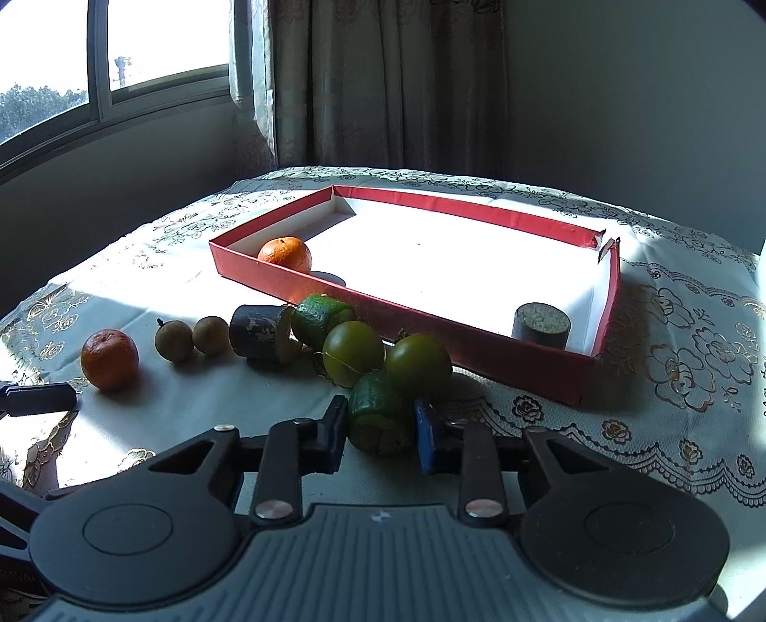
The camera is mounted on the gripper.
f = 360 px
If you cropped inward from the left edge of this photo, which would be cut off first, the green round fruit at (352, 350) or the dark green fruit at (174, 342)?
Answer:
The dark green fruit.
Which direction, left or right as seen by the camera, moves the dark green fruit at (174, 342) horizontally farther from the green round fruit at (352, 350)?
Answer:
Left.
